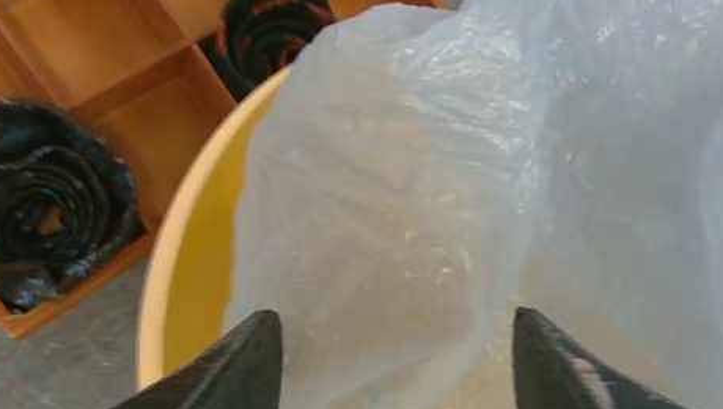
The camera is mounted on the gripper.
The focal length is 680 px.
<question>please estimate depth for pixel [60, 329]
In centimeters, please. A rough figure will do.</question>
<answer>40 centimeters</answer>
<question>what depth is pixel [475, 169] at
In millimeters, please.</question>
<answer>166 millimeters</answer>
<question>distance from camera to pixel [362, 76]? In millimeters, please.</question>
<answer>173 millimeters</answer>
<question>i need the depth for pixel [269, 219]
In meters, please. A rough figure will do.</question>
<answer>0.17 meters</answer>
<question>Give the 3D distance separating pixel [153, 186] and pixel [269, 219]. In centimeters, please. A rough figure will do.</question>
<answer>28 centimeters</answer>
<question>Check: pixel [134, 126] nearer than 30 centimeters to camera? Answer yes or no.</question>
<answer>No</answer>
